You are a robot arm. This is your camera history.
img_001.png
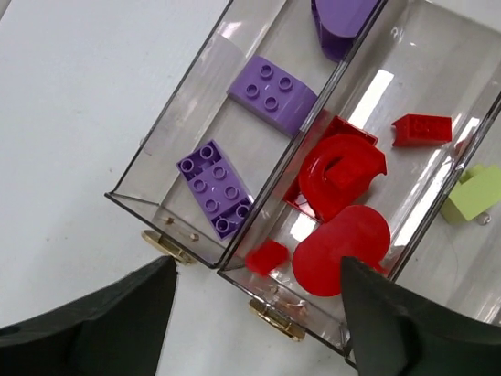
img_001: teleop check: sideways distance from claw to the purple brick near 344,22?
Roughly 5.2 cm to the right.
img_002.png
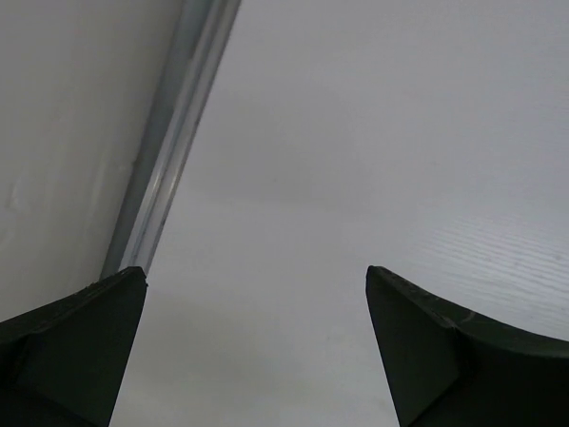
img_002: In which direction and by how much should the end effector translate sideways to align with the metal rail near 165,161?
Roughly 11.6 cm to the left.
